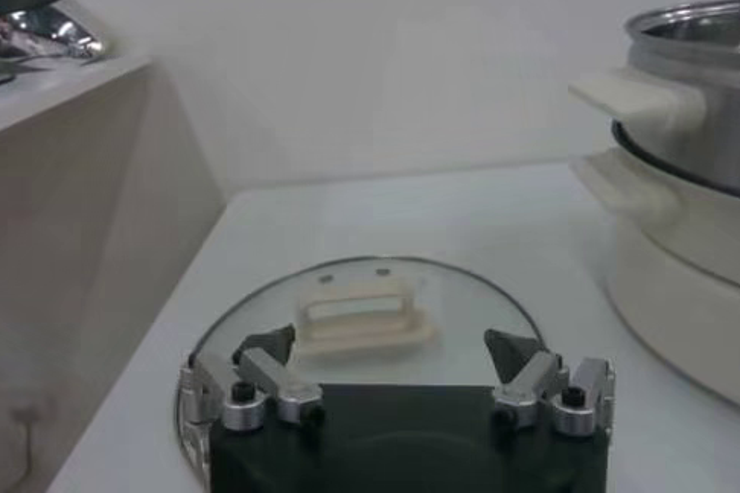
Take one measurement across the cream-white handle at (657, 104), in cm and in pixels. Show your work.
Actual size ≈ 7.7 cm
Edge pixels: (581, 80), (702, 118)
Apparent size = √((702 - 581)² + (118 - 80)²) = 127 px
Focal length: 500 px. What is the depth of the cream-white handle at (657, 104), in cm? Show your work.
Depth = focal length × actual size / apparent size = 500 × 7.7 / 127 = 30.3 cm
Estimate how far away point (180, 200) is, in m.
0.737
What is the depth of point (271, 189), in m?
0.704
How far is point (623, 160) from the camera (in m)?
0.339
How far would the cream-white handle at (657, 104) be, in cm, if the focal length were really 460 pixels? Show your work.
Depth = focal length × actual size / apparent size = 460 × 7.7 / 127 = 27.9 cm
